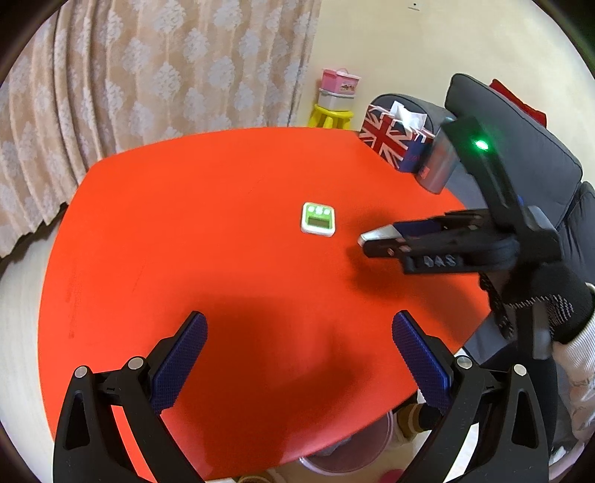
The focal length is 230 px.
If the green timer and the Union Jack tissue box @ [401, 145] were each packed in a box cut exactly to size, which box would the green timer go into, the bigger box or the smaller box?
The smaller box

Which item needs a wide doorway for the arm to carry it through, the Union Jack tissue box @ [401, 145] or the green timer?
The Union Jack tissue box

